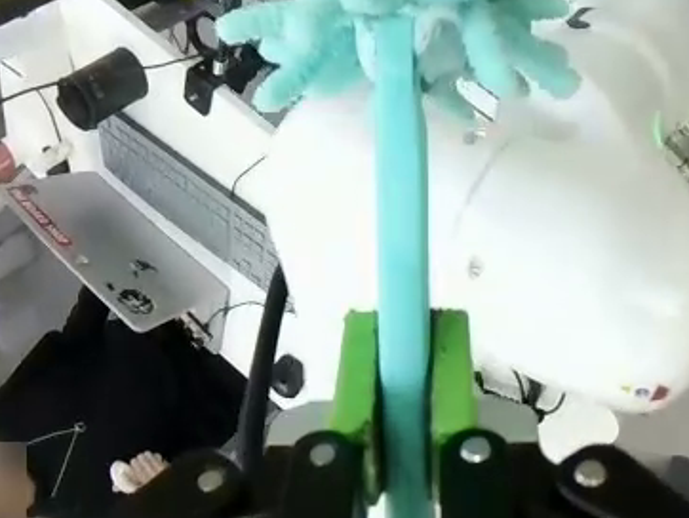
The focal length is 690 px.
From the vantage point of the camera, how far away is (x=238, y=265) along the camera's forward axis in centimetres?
99.4

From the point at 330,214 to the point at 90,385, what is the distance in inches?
46.61

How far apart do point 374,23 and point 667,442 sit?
212.2 centimetres

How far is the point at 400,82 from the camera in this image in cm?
12.3

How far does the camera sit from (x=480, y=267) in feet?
0.940

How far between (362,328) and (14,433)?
1360 millimetres

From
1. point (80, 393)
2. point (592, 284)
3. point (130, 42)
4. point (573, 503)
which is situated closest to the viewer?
point (573, 503)

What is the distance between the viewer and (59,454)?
4.134 feet

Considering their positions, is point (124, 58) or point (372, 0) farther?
point (124, 58)

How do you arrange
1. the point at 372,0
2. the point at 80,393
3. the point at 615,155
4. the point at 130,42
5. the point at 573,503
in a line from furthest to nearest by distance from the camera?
1. the point at 80,393
2. the point at 130,42
3. the point at 615,155
4. the point at 372,0
5. the point at 573,503

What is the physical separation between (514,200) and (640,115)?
139 mm

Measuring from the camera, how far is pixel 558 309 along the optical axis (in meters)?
0.281

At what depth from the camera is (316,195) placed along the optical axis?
1.024 feet

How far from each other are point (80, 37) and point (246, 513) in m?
0.992

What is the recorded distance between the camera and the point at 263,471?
0.106 metres

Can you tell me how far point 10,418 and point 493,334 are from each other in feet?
4.190

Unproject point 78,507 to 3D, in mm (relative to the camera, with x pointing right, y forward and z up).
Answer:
(-536, 1259, -507)

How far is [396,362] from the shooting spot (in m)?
0.124

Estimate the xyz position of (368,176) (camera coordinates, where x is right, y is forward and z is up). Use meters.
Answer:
(0.010, 0.300, 0.036)

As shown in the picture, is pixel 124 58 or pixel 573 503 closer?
pixel 573 503

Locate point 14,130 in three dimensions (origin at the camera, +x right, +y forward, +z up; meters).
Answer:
(-0.666, 1.254, 0.244)

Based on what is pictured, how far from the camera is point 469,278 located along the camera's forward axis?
0.290 meters

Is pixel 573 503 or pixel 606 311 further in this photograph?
pixel 606 311
